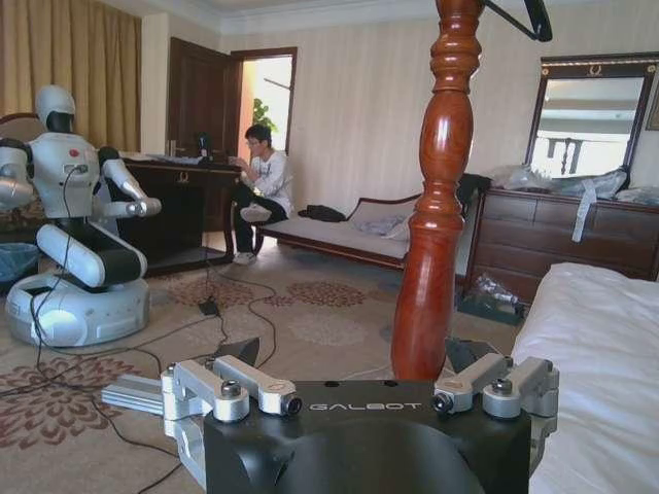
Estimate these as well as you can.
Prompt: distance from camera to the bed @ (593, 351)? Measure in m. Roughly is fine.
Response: 0.7

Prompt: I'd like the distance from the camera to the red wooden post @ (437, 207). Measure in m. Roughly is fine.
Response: 0.6

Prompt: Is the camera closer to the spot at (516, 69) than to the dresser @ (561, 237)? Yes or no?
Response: no

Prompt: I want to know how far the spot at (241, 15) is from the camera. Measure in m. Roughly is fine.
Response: 4.6

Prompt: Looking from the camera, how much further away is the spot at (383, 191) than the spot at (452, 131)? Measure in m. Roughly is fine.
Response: 3.3

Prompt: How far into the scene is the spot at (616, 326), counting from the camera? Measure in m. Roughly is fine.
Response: 0.9

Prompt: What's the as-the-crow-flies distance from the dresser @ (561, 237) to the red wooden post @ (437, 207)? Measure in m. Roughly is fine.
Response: 2.6

